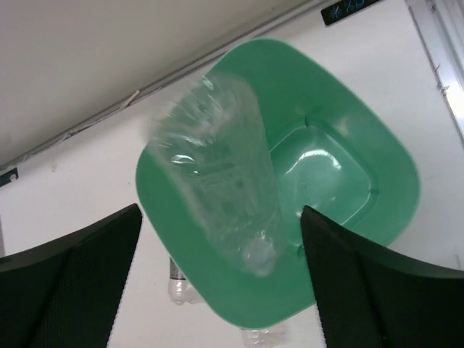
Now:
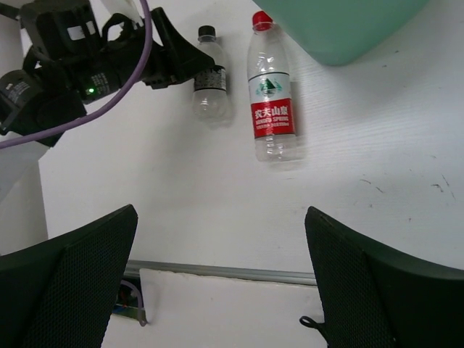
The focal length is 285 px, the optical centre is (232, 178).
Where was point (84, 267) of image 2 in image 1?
on the gripper
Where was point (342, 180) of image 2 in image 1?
out of view
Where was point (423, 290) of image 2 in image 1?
on the gripper
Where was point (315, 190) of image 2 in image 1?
out of view
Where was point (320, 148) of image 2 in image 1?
[302, 324]
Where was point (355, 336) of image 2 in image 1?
on the gripper
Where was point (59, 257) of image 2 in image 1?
on the gripper
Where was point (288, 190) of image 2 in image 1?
out of view
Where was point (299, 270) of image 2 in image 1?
out of view
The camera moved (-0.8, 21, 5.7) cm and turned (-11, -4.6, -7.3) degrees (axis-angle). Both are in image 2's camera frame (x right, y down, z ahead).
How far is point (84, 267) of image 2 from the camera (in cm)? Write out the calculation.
In image 1: it moves with the camera, so can't triangulate
Depth: about 9.7 cm
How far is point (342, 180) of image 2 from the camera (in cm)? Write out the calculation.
In image 1: out of view, so can't triangulate
Depth: about 42.4 cm
